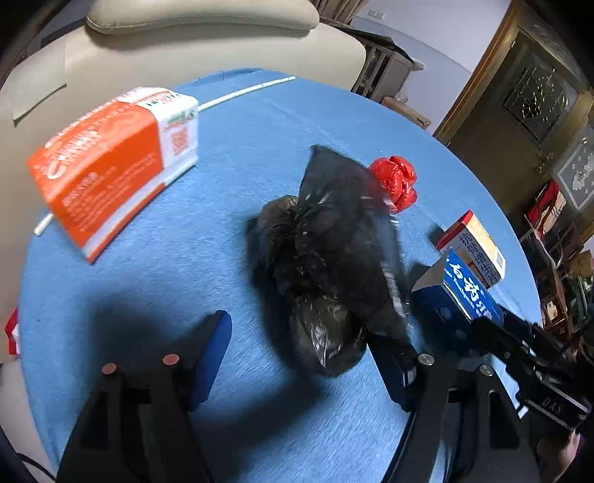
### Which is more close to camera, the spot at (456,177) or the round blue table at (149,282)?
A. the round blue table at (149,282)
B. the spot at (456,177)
A

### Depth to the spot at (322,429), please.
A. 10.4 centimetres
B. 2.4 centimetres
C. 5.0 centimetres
A

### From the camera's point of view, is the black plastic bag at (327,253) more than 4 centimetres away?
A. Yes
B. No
A

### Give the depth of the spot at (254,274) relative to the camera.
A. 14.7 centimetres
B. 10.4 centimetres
A

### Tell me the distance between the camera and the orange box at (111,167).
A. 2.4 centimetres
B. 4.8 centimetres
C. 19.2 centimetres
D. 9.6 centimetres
D

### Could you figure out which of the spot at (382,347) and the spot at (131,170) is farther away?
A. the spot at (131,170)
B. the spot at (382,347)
A

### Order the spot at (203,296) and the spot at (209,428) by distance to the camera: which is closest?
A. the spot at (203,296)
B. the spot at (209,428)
B

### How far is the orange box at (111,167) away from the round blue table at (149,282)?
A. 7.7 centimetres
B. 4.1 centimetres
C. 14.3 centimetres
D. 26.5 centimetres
A

